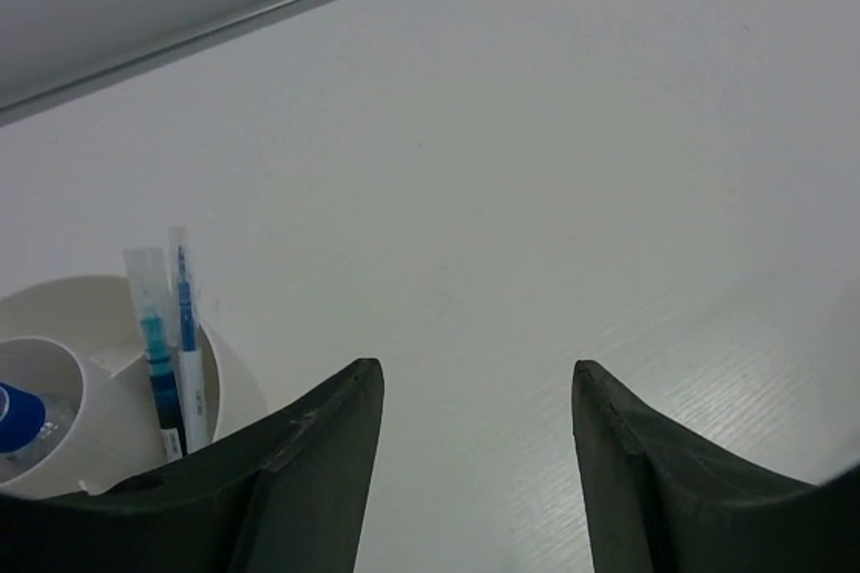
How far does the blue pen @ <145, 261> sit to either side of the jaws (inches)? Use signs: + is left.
6
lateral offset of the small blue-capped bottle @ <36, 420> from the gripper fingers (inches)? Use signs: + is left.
6
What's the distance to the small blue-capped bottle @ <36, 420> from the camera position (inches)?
9
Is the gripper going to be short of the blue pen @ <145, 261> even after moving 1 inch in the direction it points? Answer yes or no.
yes
